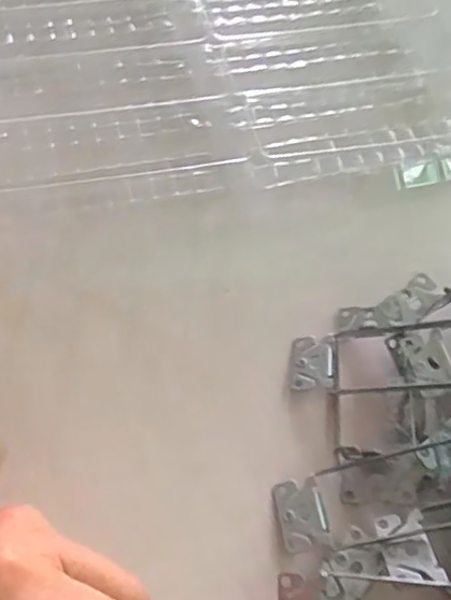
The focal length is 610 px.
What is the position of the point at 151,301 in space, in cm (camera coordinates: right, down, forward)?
(-4.2, 0.1, 33.8)

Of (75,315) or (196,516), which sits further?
(75,315)

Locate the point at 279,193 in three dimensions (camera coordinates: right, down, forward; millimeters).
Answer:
(32, -66, 384)

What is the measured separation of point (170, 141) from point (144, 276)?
10.8cm

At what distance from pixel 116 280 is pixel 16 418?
95mm

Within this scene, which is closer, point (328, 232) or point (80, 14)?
point (328, 232)

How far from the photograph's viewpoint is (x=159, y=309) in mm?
336

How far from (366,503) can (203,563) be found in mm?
82

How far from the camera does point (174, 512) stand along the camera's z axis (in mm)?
283

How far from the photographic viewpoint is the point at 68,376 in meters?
0.31

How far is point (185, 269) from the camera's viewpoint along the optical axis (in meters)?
0.35

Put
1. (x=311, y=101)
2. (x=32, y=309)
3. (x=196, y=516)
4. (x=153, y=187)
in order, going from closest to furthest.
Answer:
(x=196, y=516)
(x=32, y=309)
(x=153, y=187)
(x=311, y=101)

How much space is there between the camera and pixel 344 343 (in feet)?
1.10

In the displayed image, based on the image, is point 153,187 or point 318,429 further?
point 153,187

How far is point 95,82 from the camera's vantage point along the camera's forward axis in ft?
1.34

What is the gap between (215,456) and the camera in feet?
0.99

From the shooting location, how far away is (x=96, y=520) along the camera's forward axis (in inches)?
10.75

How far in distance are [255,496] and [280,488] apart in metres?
0.01

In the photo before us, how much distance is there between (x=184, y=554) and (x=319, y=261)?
18.1cm

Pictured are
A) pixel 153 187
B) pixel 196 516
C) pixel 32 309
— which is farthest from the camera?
pixel 153 187

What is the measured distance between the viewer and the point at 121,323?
330 mm

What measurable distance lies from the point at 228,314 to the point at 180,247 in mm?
50

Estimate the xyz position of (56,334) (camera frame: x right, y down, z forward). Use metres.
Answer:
(-0.091, 0.019, 0.319)
